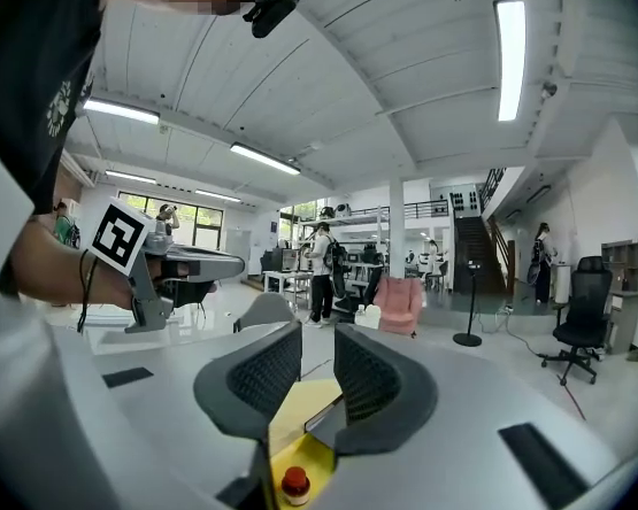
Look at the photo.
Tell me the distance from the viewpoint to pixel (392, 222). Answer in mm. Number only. 3014
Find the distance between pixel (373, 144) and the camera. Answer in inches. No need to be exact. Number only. 92
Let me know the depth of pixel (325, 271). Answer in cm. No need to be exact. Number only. 284
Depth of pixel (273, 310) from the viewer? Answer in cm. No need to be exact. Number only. 147
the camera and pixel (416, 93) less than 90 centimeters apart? no
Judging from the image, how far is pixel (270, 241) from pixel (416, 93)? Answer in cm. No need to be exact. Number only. 556
